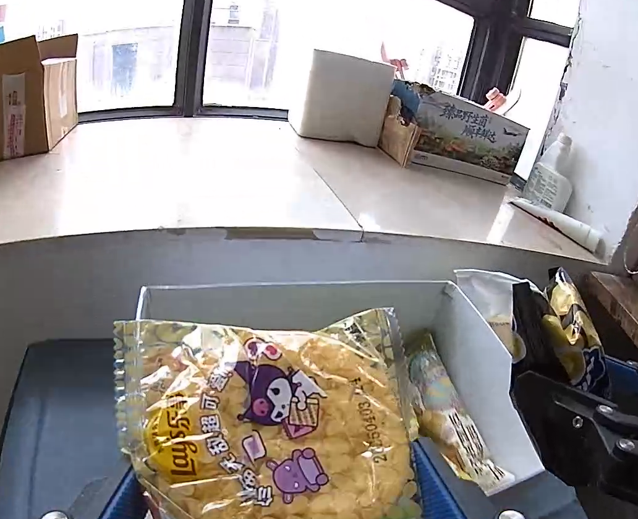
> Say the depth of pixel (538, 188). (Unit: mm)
702 mm
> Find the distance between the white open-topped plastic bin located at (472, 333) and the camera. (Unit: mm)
332 mm
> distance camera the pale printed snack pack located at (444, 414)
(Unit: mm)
297 mm
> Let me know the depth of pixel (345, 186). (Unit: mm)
511 mm
